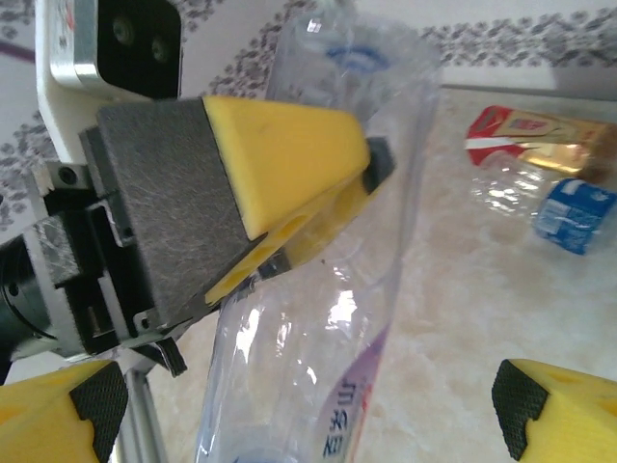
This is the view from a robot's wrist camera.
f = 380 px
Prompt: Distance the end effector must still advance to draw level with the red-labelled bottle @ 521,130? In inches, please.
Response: Approximately 13.5 inches.

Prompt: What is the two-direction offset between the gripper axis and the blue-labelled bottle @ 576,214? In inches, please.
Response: Right: 9.2 inches; down: 2.1 inches.

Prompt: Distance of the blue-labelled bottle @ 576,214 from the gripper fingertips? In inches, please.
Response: Approximately 13.1 inches.

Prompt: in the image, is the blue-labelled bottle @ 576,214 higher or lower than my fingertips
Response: Higher.

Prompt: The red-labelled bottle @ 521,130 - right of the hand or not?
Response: Yes.

